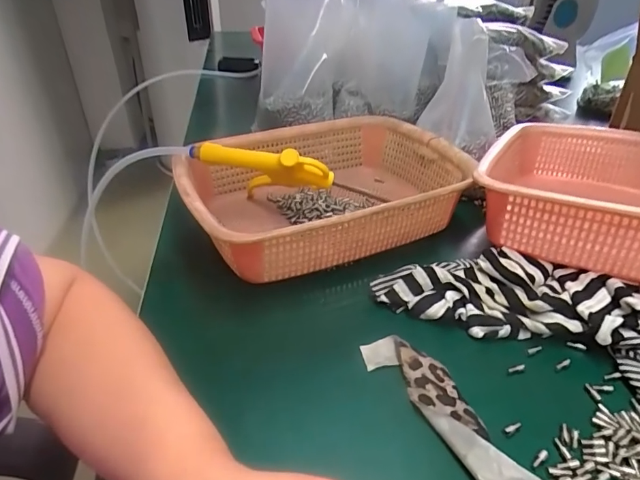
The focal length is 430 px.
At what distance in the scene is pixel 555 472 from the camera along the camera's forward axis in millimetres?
259

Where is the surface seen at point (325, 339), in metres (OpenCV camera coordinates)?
(0.005, 0.091, 0.396)

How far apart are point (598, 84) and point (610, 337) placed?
0.731 metres

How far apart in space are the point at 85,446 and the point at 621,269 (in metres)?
0.404

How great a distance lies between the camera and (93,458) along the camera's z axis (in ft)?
0.776

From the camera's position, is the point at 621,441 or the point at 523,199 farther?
the point at 523,199

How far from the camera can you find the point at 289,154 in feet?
1.384

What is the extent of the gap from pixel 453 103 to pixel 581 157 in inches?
7.63

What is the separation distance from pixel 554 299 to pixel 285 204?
301 mm

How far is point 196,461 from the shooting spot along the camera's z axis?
0.651ft

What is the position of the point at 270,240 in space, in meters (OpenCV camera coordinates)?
(-0.041, 0.000, 0.357)

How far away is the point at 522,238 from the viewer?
1.267ft

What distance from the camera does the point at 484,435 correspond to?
0.274m

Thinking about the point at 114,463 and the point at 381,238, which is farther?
the point at 381,238

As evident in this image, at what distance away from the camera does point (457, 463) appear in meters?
0.264

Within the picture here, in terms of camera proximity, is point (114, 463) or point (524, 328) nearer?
point (114, 463)

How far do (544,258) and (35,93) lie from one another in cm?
242.5

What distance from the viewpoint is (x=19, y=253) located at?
0.262m

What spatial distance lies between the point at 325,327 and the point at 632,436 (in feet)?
0.772

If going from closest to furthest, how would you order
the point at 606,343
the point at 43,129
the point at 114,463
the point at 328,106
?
1. the point at 114,463
2. the point at 606,343
3. the point at 328,106
4. the point at 43,129

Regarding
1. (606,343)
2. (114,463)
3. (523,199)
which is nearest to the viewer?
(114,463)

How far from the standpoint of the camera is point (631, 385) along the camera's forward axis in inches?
12.21

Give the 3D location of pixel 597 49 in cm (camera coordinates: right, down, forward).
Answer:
(54.5, -37.4, 84.8)
